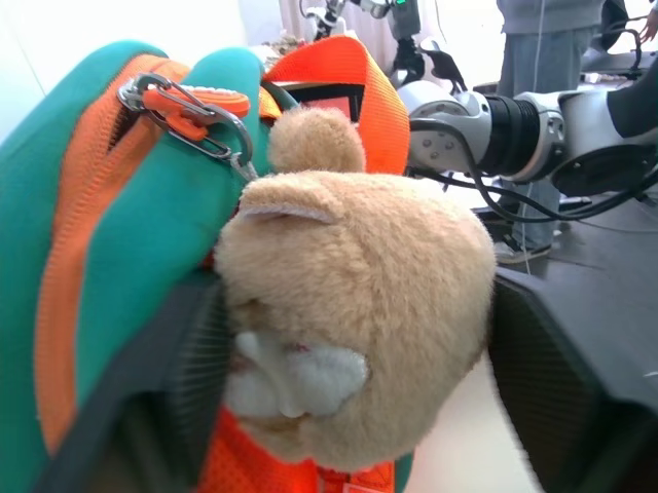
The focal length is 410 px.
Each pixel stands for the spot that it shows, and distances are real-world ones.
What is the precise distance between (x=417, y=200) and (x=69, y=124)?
8.8cm

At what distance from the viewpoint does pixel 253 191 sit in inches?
3.28

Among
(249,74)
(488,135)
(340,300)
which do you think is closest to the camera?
(340,300)

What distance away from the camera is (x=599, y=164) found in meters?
0.31

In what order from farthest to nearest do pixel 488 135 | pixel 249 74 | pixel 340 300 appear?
1. pixel 488 135
2. pixel 249 74
3. pixel 340 300

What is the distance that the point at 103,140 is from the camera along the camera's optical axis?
9.7 cm

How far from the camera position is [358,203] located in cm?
8.2

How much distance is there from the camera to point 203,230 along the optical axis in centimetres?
8.6

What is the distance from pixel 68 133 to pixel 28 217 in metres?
0.02

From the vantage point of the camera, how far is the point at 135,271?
0.264 feet

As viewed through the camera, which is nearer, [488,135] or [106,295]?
[106,295]

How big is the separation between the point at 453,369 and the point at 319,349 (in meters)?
0.03

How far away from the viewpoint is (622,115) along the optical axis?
0.29 metres

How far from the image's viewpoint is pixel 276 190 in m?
0.08

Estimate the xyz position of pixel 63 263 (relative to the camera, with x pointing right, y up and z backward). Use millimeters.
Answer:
(-57, -3, -85)

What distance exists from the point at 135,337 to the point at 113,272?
20 millimetres

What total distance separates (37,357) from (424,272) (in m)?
0.08

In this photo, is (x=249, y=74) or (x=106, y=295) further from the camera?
(x=249, y=74)

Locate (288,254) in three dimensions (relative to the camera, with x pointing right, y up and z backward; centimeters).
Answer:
(-0.8, -0.1, -8.2)

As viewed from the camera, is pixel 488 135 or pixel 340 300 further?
pixel 488 135

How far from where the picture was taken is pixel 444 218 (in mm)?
85

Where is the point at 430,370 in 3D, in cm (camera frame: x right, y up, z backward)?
(2.0, -2.5, -8.2)

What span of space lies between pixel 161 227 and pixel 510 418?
0.270 ft
